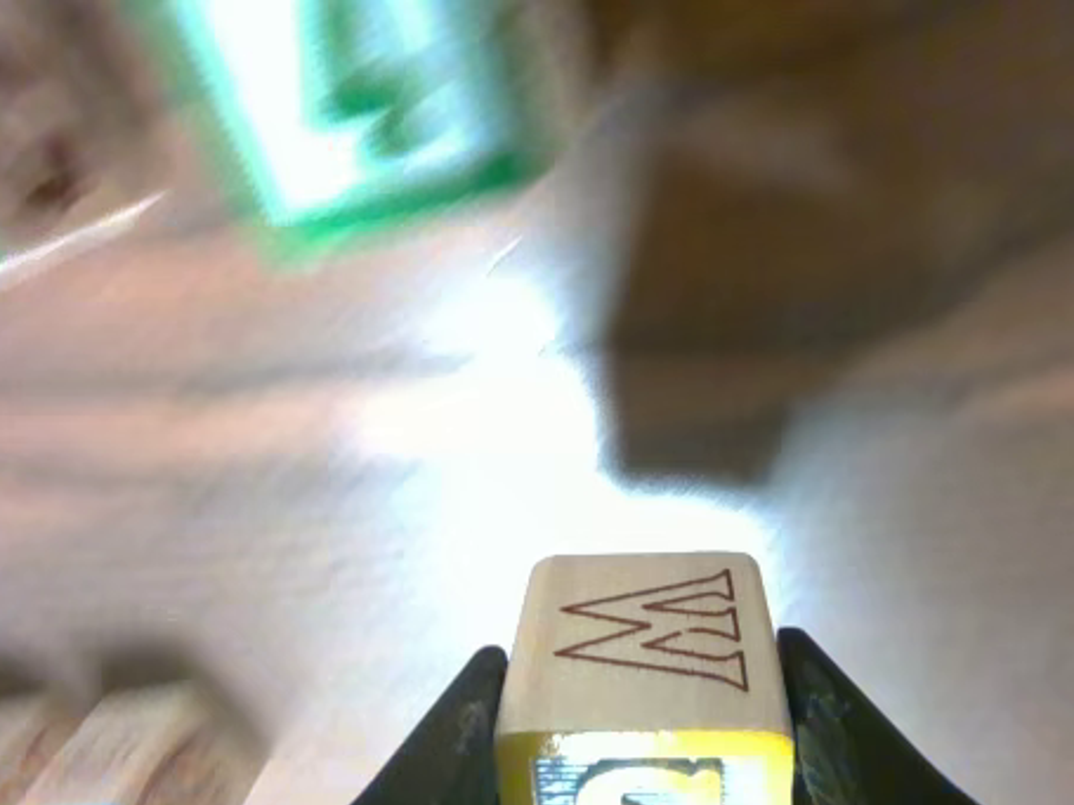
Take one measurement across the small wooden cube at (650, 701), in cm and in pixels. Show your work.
Physical span ≈ 2.9 cm
Edge pixels: (503, 701), (784, 701)
Span in pixels = 784 − 503 = 281 px
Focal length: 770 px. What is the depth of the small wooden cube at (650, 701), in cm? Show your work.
Distance from the camera = focal length × physical span ÷ span in pixels = 770 × 2.9 ÷ 281 = 7.9 cm
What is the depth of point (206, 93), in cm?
10.4
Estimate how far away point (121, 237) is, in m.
0.117
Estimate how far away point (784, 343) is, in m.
0.113
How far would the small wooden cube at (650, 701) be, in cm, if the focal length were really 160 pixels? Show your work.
Distance from the camera = focal length × physical span ÷ span in pixels = 160 × 2.9 ÷ 281 = 1.7 cm
